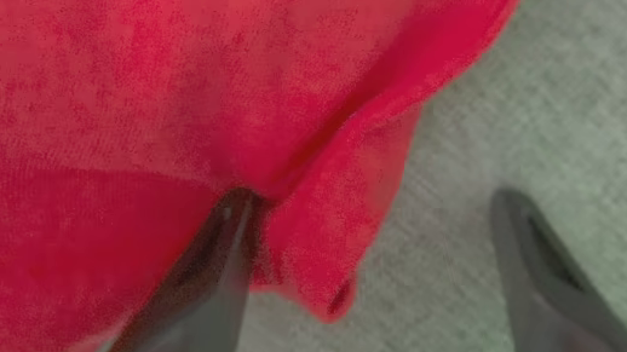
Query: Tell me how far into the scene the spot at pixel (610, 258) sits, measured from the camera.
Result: I'd say 9.5 centimetres.
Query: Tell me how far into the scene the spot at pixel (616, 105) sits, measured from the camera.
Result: I'd say 8.9 centimetres.
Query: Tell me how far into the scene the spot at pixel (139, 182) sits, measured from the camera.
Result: I'd say 9.9 centimetres.
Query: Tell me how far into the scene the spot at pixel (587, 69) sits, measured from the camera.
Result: I'd say 8.8 centimetres.
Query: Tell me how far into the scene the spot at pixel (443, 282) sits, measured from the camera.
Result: I'd say 9.7 centimetres.
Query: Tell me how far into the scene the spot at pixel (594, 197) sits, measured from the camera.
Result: I'd say 9.2 centimetres.
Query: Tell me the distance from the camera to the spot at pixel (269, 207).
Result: The depth is 9.9 centimetres.
